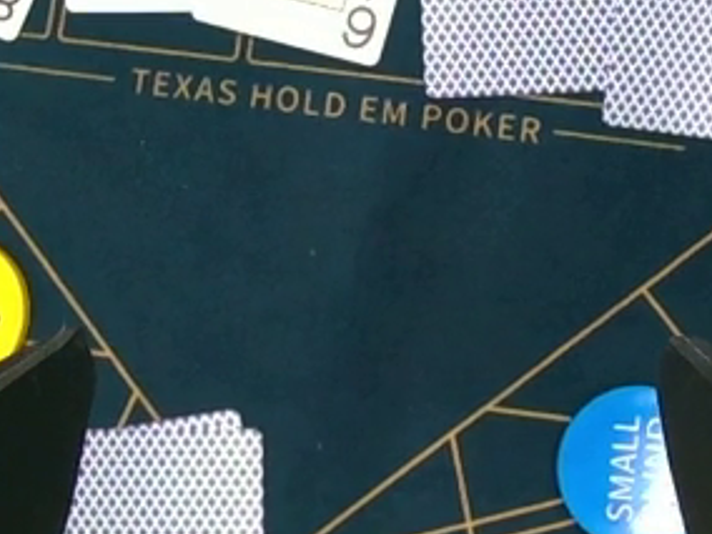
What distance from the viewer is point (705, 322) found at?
300 millimetres

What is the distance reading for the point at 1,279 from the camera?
0.319 m

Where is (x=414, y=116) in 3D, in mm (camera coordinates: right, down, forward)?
(19, -48, 311)

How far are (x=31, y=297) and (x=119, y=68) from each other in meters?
0.079

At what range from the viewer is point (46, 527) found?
134mm

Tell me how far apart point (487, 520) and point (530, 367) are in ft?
0.161

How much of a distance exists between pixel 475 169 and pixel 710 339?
9.1 centimetres

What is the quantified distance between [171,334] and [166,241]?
30 millimetres

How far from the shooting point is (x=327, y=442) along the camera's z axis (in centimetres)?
31.1

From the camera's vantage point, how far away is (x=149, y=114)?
32.0 centimetres

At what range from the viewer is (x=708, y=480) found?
12.5 centimetres

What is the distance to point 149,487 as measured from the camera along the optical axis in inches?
12.41

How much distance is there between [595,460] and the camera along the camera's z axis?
0.976 ft

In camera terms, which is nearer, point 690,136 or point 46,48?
point 690,136

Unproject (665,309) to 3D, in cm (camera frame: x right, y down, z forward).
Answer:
(9.7, 1.3, 30.1)

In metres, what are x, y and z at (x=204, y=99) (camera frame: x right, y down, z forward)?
(-0.048, -0.054, 0.318)

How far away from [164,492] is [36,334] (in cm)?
6.5

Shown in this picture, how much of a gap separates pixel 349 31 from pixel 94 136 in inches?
3.51

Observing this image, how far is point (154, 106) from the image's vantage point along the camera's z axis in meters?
0.320
